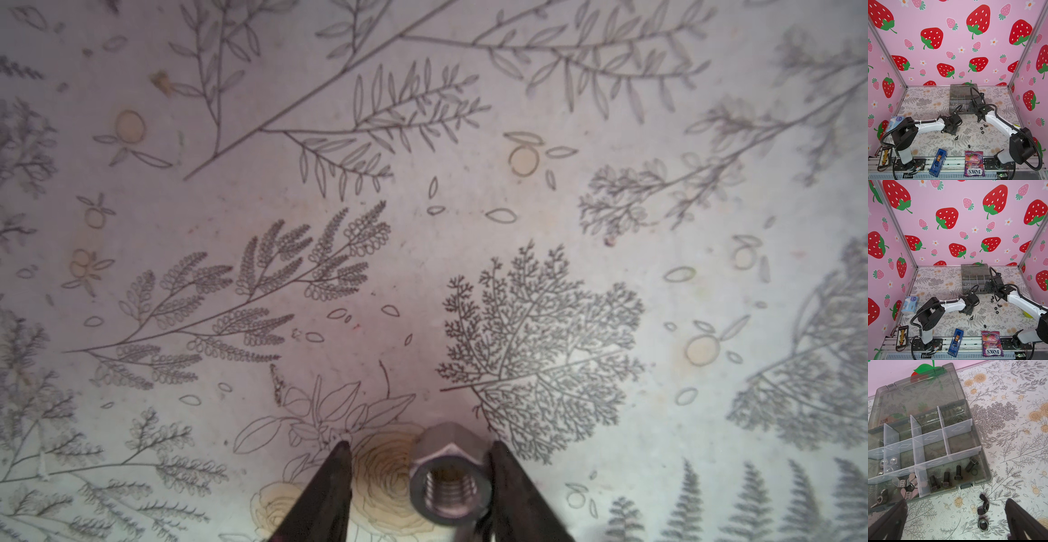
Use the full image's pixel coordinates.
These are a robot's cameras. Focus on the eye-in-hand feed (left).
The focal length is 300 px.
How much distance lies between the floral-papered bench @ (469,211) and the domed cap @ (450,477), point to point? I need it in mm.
Roughly 78 mm
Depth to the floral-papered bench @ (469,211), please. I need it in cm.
Roughly 8.4 cm
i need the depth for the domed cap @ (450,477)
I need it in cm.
Roughly 9.7 cm
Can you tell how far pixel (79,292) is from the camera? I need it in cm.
Roughly 9.4 cm
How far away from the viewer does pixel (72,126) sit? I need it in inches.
Roughly 3.3 in
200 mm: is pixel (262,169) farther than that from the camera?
No
